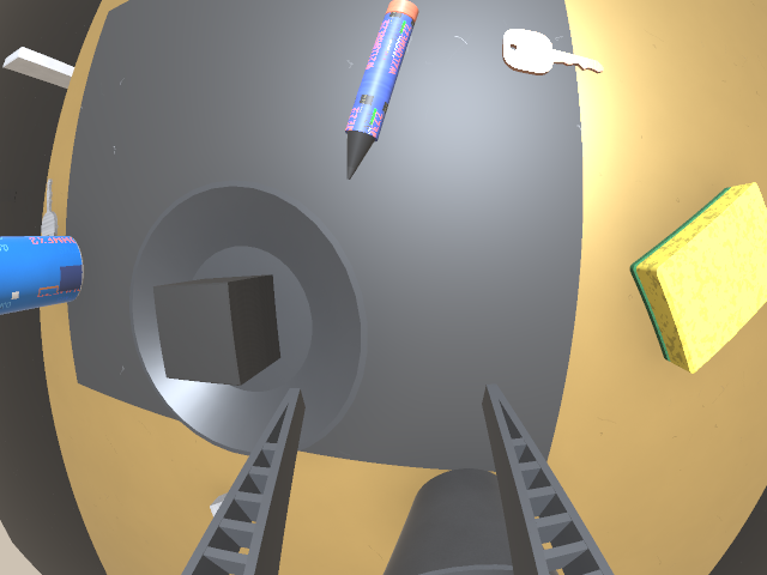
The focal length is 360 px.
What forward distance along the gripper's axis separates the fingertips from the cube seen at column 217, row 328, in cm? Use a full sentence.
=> The axial distance from the jaws to the cube seen at column 217, row 328 is 2.8 cm.
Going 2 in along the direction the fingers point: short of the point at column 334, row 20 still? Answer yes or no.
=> Yes
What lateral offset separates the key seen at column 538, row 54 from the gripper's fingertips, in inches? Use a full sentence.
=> The left-right offset of the key seen at column 538, row 54 with respect to the end effector is 3.0 in to the right.
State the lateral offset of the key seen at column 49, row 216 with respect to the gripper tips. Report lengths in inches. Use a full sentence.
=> The left-right offset of the key seen at column 49, row 216 with respect to the end effector is 11.5 in to the left.
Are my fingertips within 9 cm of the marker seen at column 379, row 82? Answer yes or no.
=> No
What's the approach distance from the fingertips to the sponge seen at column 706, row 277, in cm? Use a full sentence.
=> The axial distance from the jaws to the sponge seen at column 706, row 277 is 2.9 cm.
